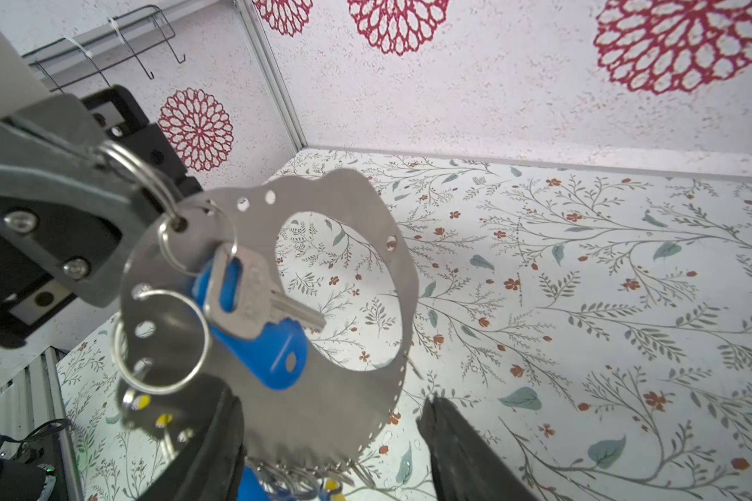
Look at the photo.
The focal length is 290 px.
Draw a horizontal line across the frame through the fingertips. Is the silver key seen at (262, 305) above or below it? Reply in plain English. The silver key seen at (262, 305) appears above the fingertips in the frame.
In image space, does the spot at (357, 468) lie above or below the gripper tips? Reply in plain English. In the 2D image, the spot at (357, 468) is below the gripper tips.
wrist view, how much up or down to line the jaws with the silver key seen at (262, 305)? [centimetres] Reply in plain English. Measured in the wrist cam image, the silver key seen at (262, 305)'s vertical distance from the end effector's aim line is 3.0 centimeters up.
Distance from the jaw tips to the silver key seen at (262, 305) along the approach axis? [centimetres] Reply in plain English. The gripper's remaining advance to be level with the silver key seen at (262, 305) is 1.5 centimeters.
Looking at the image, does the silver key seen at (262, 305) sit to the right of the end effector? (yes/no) no
